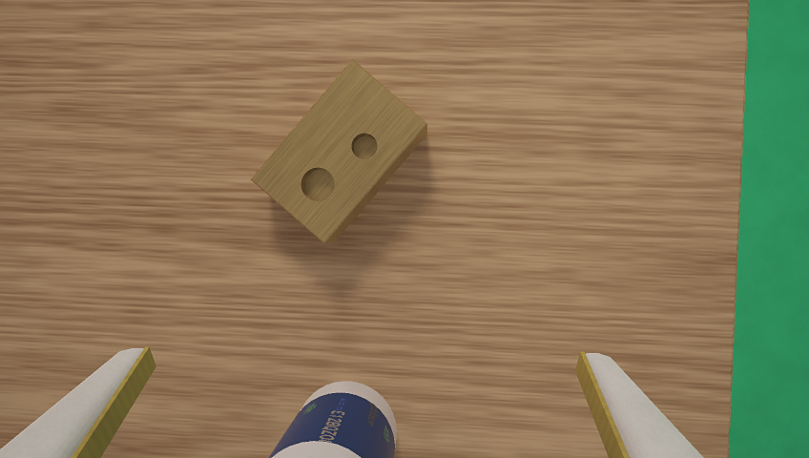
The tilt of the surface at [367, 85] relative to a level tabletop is 0°.
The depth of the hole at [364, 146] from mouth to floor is 0.6 centimetres.
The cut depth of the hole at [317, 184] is 0.6 centimetres.
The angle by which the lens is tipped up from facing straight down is 2°.
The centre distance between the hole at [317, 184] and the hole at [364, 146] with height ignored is 2.4 centimetres.
